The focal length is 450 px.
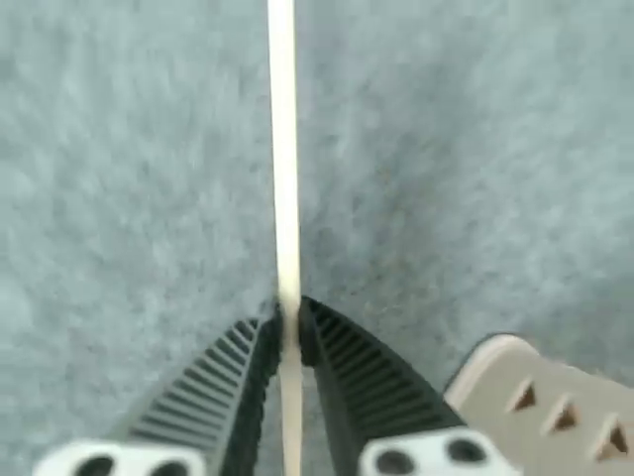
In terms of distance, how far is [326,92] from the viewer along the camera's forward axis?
0.549ft

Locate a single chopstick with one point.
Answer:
(284, 149)

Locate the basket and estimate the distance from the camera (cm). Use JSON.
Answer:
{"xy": [530, 397], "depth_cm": 16.2}

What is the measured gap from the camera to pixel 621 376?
8.57 inches

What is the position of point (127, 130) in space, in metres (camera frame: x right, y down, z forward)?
(-0.062, -0.037, 0.149)

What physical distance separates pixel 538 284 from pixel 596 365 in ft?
0.175

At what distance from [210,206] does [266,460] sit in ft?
0.318

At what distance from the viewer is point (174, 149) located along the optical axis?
0.504 ft

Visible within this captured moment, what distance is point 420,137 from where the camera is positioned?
18.0 centimetres

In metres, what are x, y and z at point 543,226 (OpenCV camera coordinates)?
(0.101, -0.006, 0.200)

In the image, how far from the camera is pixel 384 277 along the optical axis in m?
0.179

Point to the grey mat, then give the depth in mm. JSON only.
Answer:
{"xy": [119, 178], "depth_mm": 149}

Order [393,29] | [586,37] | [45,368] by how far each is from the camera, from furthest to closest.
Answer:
[586,37] > [393,29] > [45,368]

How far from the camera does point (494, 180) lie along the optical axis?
19.1 cm

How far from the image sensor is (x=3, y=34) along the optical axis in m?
0.137

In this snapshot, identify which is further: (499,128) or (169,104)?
(499,128)

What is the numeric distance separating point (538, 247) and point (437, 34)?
10.1 cm

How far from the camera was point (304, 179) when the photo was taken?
16.7 cm

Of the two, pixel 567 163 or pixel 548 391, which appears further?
pixel 567 163

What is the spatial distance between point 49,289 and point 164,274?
0.117 ft
